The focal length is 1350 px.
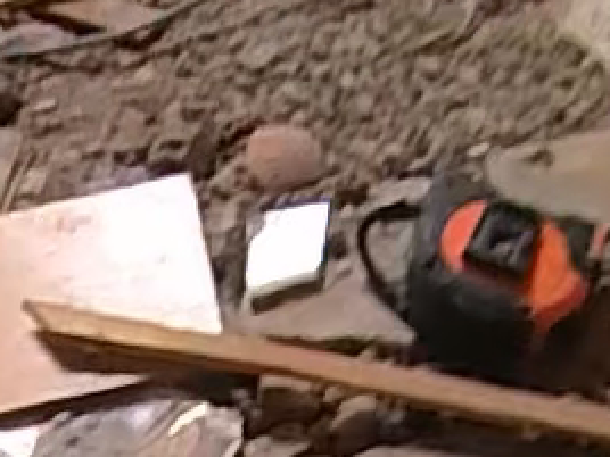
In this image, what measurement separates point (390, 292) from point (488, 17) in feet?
0.759

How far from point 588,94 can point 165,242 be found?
0.865 feet

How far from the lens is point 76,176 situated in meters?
0.731

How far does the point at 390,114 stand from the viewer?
76.8cm

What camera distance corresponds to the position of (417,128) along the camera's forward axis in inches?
29.64

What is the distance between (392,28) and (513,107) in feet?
0.315

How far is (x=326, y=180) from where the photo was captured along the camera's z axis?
0.722 metres

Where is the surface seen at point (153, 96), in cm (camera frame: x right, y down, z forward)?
(-8.7, -7.5, 78.2)

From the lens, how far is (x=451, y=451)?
60.4 cm

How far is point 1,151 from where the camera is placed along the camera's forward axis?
2.448ft

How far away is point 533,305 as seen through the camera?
0.616 metres

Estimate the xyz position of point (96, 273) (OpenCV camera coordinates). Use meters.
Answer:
(-0.103, 0.023, 0.665)

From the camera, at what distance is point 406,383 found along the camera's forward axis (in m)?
0.616

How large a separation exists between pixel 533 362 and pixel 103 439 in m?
0.207

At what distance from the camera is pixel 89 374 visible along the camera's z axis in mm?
629

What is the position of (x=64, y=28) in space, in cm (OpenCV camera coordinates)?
(-14.5, -12.0, 82.2)

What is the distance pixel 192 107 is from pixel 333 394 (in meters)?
0.219
